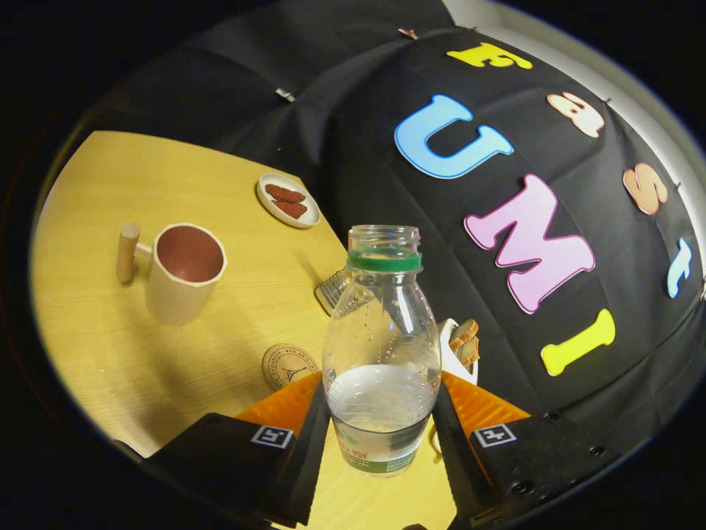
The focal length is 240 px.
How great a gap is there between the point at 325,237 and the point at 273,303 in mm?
337

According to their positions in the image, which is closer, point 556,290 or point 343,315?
point 343,315

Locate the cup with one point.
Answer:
[184, 271]

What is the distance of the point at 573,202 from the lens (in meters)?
0.429

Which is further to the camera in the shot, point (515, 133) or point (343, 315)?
point (515, 133)

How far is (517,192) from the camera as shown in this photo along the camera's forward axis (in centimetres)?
50.2

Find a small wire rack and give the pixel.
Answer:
(333, 289)

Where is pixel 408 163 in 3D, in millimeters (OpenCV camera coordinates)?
(151, -340, 627)

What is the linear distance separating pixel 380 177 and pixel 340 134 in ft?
0.883

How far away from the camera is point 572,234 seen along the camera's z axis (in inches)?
17.30

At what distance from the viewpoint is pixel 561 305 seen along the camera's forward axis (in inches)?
18.25

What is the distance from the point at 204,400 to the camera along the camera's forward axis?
18.4cm

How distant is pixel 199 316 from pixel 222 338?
0.045 meters

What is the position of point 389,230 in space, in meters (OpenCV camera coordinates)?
(0.014, -0.016, 0.092)

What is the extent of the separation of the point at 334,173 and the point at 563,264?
2.502 ft

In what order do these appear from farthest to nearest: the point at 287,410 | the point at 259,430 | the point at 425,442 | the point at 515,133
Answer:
the point at 515,133 > the point at 425,442 > the point at 287,410 > the point at 259,430

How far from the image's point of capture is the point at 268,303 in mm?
370

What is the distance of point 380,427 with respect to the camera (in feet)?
0.299

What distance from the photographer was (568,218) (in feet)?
1.451

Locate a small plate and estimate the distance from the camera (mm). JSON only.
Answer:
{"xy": [288, 199], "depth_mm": 626}

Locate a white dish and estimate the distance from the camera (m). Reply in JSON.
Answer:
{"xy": [446, 330], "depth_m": 0.384}

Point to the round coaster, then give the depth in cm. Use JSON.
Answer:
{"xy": [288, 366], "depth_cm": 29.1}

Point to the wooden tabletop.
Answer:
(128, 352)
